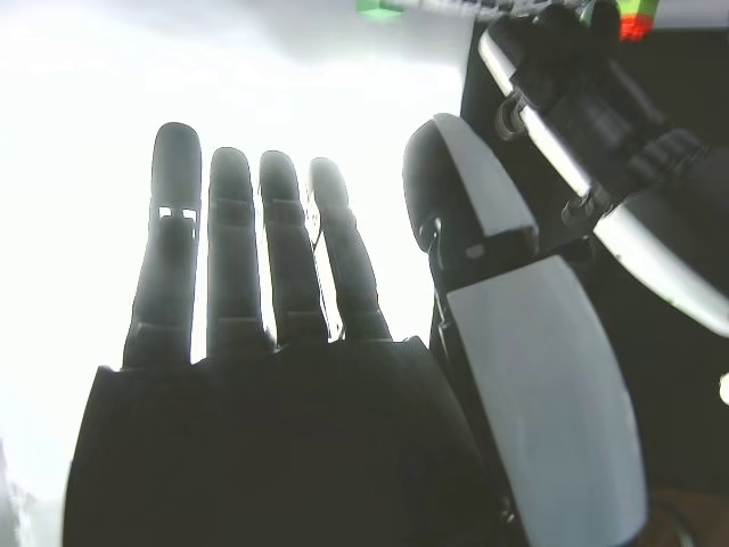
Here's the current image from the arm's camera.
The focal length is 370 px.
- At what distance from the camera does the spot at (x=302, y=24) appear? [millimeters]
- 330 millimeters
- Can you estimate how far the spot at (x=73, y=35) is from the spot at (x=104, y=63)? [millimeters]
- 25 millimeters
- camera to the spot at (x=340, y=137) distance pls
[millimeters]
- 389 millimeters
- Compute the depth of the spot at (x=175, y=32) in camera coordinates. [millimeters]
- 287 millimeters
